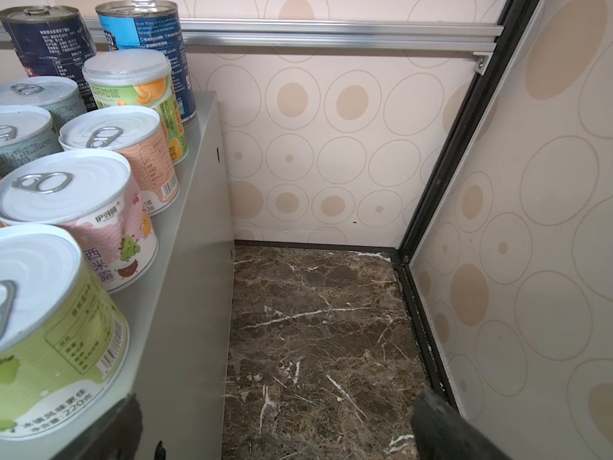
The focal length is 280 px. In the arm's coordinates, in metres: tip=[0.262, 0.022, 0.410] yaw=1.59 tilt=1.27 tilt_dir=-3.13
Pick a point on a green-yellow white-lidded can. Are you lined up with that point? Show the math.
Green-yellow white-lidded can: at (133, 95)
Going straight down, the gripper lands at: (275, 411)
Gap right in the image: about -0.124 m
Gap up in the image: about 0.233 m
Image right, in the arm's axes = (cos(yaw), sin(yaw)) = (cos(1.59), sin(1.59)) = (-0.019, 1.000)
Image up, in the arm's axes = (-sin(yaw), cos(yaw)) = (-1.000, -0.019)
Move = gap right * image right + gap up * image up = -0.124 * (-0.019, 1.000) + 0.233 * (-1.000, -0.019) = (-0.231, -0.128) m
Target = tip + move = (0.262, 0.022) + (-0.231, -0.128) = (0.031, -0.106) m
Distance to move = sqrt((-0.231)^2 + (-0.128)^2) = 0.264 m
Lined up (within 0.02 m)? 0.264 >= 0.02, so no
